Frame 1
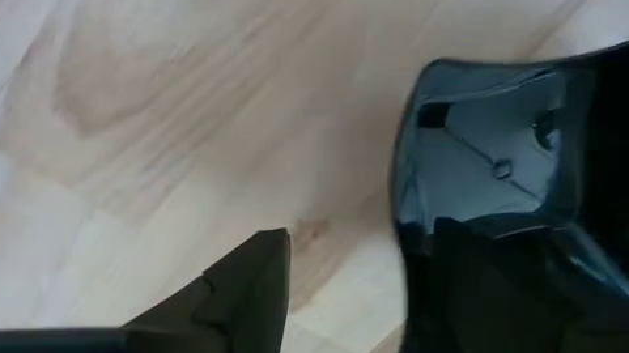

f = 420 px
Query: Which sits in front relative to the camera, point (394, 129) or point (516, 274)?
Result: point (516, 274)
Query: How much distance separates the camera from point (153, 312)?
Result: 65 mm
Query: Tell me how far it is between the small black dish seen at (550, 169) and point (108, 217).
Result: 130 mm
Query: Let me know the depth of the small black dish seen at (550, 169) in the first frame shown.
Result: 112 mm
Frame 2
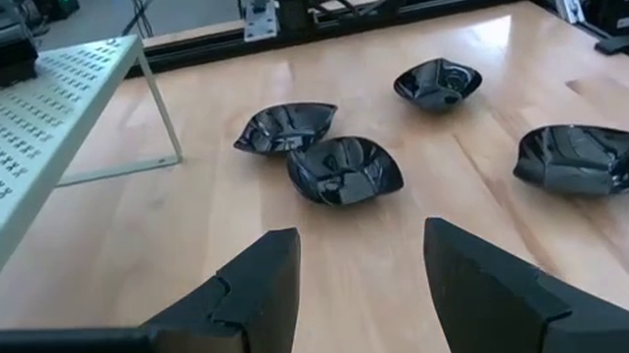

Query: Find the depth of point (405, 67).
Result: 526 mm
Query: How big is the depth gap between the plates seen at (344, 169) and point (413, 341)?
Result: 104 mm
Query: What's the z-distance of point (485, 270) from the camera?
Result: 75 mm
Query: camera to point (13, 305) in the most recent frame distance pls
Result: 328 mm
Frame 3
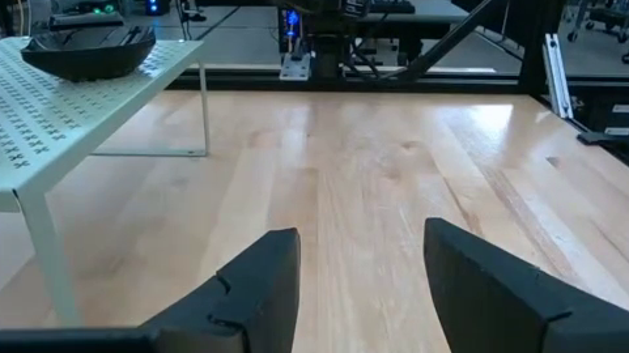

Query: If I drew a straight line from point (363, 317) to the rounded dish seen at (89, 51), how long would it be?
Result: 266 mm
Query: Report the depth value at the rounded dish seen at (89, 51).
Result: 292 mm
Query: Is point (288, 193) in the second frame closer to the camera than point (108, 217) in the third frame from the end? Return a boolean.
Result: false
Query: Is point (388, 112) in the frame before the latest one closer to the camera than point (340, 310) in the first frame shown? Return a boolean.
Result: false
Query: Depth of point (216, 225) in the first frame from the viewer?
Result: 140 mm
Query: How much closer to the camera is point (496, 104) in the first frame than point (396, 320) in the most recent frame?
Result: 185 mm
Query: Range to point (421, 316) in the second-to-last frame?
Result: 266 mm
